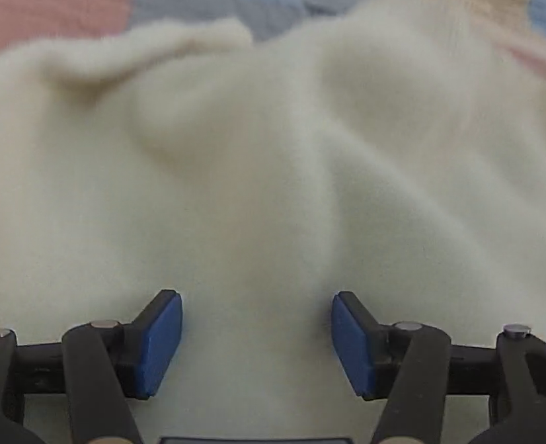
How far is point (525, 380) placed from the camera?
8.0 centimetres

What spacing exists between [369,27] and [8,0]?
32.3 cm

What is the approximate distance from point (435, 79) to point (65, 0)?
0.323 m

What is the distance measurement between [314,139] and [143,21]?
277mm

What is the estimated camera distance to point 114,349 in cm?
10.2

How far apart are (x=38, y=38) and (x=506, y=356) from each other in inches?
14.24

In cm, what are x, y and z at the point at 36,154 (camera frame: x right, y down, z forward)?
(-9.0, -2.5, 17.3)

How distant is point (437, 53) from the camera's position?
234 mm

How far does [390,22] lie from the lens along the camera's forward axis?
22.4 centimetres

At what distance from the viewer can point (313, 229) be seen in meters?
0.155

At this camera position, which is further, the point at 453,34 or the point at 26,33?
the point at 26,33

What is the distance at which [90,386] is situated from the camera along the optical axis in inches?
3.08

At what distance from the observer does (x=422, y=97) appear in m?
0.219

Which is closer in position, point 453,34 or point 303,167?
point 303,167

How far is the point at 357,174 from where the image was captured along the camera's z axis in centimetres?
16.9

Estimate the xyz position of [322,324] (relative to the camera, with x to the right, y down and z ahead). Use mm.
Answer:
(15, 31, 148)

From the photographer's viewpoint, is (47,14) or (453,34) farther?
(47,14)
